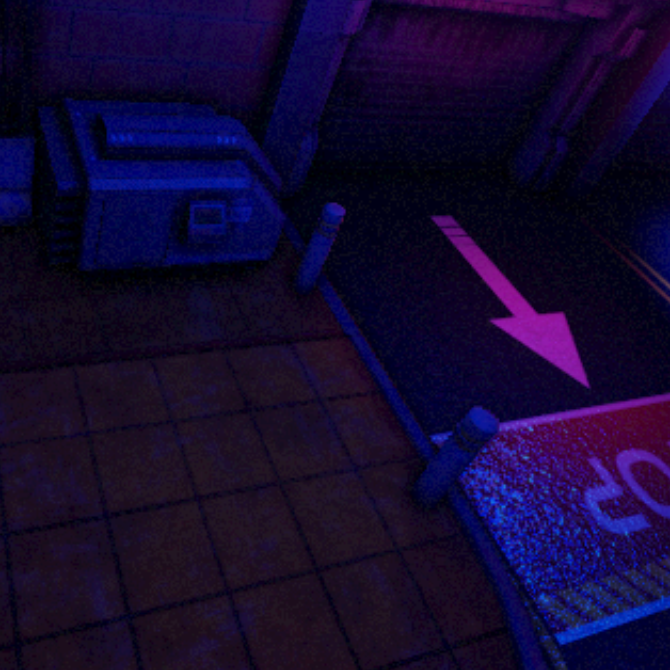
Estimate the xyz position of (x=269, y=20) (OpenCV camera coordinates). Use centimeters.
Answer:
(-68, -328, 676)

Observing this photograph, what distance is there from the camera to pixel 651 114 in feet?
39.0

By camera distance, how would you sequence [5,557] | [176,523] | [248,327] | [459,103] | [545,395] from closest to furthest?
[5,557] → [176,523] → [248,327] → [545,395] → [459,103]

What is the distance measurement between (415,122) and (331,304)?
3.71 meters

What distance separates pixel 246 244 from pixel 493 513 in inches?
128

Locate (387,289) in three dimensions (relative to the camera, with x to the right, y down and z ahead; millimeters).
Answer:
(538, -571, 8162)

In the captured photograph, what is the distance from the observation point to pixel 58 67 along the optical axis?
6058 mm

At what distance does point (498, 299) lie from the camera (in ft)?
28.7

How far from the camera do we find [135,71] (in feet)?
21.3

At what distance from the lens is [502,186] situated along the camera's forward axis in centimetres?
1090

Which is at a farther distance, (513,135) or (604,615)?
(513,135)

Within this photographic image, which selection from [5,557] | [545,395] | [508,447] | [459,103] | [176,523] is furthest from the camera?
[459,103]

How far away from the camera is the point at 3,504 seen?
15.1 ft

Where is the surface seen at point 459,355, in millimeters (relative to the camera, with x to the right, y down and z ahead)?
(1248, 164, 7782)

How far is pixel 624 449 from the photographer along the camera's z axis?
765 centimetres

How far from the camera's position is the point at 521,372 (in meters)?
7.94

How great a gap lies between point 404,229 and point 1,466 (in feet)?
19.6

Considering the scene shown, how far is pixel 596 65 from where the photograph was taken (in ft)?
32.4

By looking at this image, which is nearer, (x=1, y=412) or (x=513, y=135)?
(x=1, y=412)

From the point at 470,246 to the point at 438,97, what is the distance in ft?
6.93

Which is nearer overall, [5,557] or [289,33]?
[5,557]

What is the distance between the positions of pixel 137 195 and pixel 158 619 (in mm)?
3282

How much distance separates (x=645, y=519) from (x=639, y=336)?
2822 millimetres
